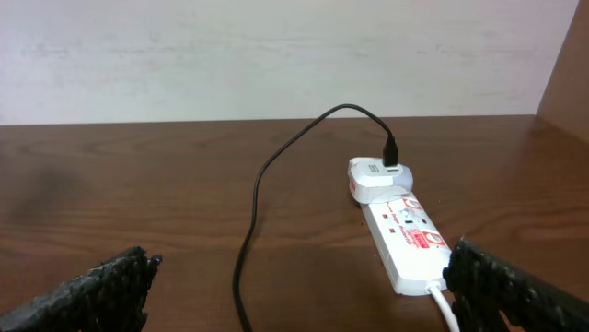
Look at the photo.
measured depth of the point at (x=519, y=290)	6.6 centimetres
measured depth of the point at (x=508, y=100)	62.7 centimetres
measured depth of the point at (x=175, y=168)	46.6 centimetres
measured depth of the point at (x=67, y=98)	58.1 centimetres
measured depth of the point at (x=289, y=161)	47.9 centimetres
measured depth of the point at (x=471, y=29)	55.0 centimetres
